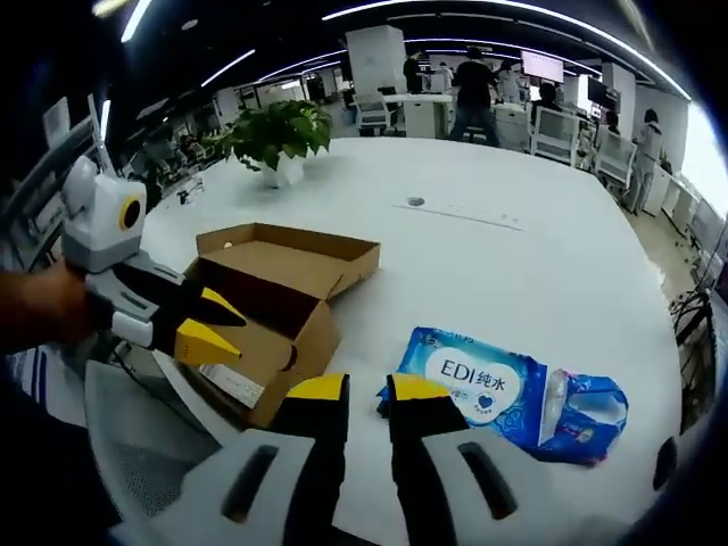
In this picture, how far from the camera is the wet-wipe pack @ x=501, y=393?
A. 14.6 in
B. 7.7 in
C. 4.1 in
B
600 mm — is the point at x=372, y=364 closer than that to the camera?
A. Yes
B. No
A
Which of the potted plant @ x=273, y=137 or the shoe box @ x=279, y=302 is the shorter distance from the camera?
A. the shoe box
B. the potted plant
A
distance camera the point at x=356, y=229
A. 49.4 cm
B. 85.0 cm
A
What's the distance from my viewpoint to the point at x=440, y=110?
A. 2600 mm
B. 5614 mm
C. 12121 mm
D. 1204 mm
A
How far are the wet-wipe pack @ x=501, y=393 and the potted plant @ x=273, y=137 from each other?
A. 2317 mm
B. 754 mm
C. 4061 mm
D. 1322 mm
B
